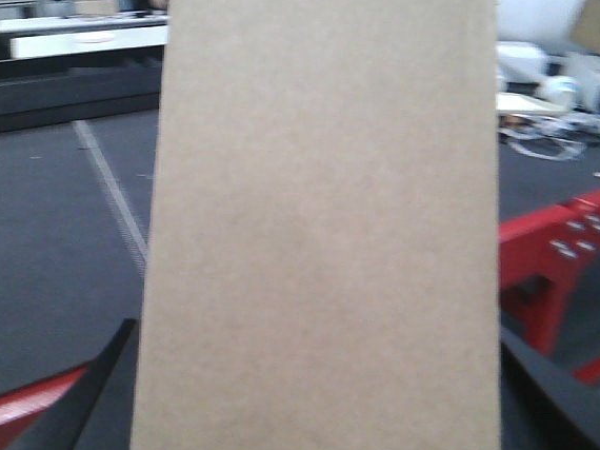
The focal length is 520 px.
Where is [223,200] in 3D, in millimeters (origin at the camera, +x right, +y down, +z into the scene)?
(-12, -4, 82)

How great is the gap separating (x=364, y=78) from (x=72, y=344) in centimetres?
61.7

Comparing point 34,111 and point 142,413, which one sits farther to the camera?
point 34,111

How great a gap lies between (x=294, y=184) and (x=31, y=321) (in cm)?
66.4

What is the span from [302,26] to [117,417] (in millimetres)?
70

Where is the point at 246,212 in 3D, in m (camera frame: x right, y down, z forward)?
(-0.008, -0.002, 0.082)

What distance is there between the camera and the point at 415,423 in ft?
0.256

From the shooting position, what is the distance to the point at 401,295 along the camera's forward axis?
3.16 inches

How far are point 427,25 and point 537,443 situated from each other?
68 mm

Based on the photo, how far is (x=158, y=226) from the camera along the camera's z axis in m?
0.082

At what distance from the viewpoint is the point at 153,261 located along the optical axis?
3.20 inches

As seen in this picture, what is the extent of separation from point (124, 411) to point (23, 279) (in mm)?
730

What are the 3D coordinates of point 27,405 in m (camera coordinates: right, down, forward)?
(-0.276, 0.183, 0.538)

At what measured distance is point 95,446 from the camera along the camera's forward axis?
0.077 metres

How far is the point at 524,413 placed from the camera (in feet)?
0.289

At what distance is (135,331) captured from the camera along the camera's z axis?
10.8 centimetres

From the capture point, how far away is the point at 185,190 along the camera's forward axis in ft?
0.269

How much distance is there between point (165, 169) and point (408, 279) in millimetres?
42

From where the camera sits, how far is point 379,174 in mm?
82

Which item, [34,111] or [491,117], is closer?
[491,117]

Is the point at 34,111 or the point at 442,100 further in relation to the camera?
the point at 34,111
